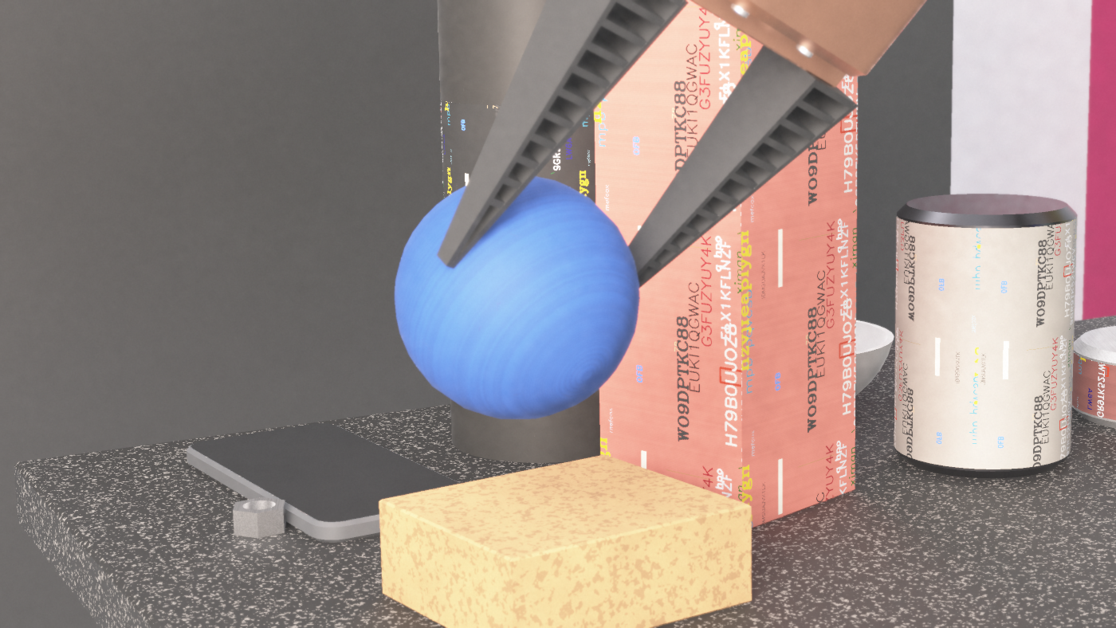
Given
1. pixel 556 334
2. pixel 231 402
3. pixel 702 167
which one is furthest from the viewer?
pixel 231 402

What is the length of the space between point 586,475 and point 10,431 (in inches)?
18.58

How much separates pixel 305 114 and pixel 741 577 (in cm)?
52.7

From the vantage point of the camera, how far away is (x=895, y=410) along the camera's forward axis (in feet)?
2.72

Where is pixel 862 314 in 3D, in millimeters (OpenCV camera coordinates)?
(202, 0, 1288)

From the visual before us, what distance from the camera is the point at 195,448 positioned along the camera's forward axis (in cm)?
84.5

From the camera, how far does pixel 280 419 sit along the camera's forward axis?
111.7cm

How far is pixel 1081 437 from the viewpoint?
86.1cm

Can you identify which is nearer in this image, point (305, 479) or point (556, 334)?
point (556, 334)

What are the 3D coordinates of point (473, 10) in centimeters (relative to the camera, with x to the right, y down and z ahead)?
(-3.5, -12.7, 81.2)

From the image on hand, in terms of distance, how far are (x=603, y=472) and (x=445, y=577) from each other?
3.34 inches

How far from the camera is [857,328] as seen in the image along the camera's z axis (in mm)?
950

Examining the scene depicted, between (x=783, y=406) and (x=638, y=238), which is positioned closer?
(x=638, y=238)

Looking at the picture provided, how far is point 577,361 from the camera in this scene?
1.655 ft

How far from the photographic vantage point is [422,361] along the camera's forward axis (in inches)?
20.25

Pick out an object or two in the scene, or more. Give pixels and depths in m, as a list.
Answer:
- phone [316, 476]: 0.796 m
- can [984, 334]: 0.785 m

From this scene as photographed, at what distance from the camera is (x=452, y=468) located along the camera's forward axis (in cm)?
83.4

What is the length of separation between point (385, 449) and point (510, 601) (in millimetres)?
245
